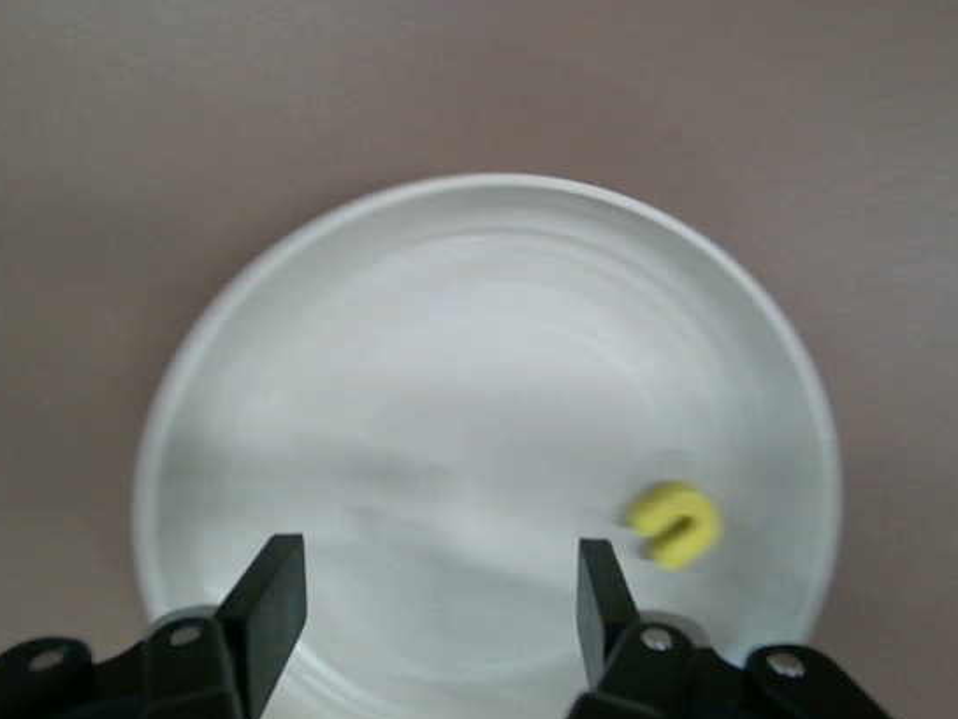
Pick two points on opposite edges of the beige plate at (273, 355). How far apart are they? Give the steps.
Actual size ≈ 19.7 cm
Edge pixels: (139, 457), (837, 457)
Size in pixels = 837 - 139 = 698 px
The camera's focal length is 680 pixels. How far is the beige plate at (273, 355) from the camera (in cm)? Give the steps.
Depth = focal length * actual size / size in pixels = 680 * 19.7 / 698 = 19.2 cm
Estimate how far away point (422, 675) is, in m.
0.220
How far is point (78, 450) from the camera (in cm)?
20.7
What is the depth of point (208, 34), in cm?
19.3
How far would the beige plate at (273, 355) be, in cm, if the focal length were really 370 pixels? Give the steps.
Depth = focal length * actual size / size in pixels = 370 * 19.7 / 698 = 10.4 cm
